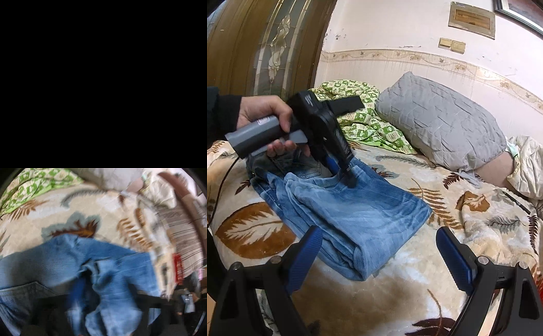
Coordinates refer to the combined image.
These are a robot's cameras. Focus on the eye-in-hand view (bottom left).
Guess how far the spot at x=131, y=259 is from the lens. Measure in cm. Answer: 15.8 cm.
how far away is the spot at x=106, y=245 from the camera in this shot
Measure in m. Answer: 0.142 m.
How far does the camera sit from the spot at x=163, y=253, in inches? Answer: 9.4 in.
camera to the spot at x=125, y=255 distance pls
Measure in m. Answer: 0.155 m.
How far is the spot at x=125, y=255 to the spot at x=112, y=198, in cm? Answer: 25.1 cm.
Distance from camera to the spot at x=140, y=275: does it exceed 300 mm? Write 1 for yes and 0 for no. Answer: 0
